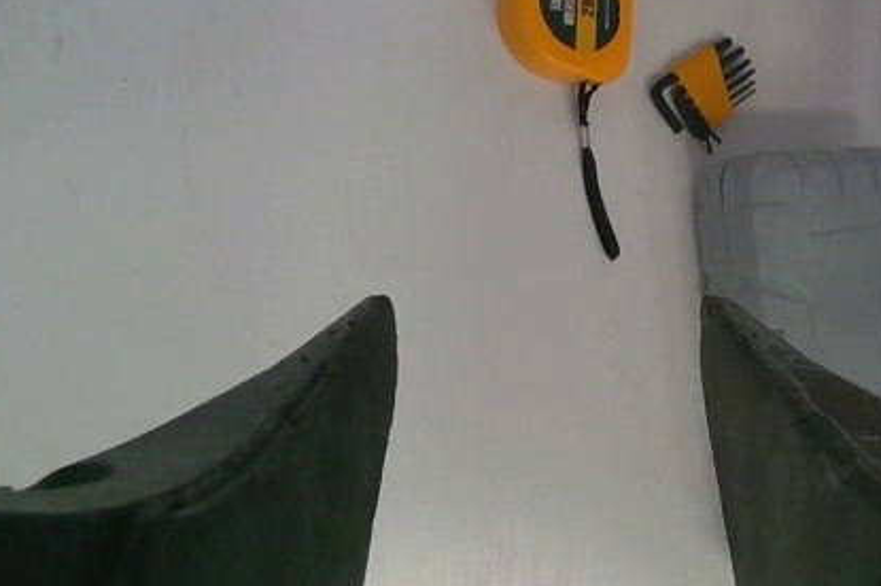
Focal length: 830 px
- range to the tape measure at 563,11 from gripper tips (centimetres): 22.2
- range to the black strap at 586,90 from gripper tips (centimetres): 22.7
